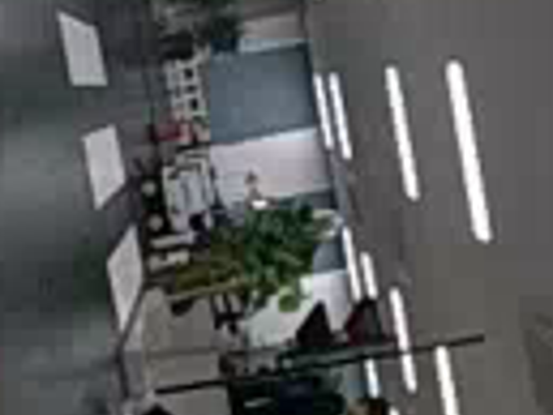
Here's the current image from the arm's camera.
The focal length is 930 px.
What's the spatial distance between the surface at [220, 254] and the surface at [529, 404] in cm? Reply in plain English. The distance of the surface at [220, 254] from the surface at [529, 404] is about 360 cm.
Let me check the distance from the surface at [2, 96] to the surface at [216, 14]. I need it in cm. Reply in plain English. distance from the surface at [2, 96] to the surface at [216, 14] is roughly 547 cm
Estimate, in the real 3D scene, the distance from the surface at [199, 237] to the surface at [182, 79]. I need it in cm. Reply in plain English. The surface at [199, 237] and the surface at [182, 79] sit about 173 cm from each other.
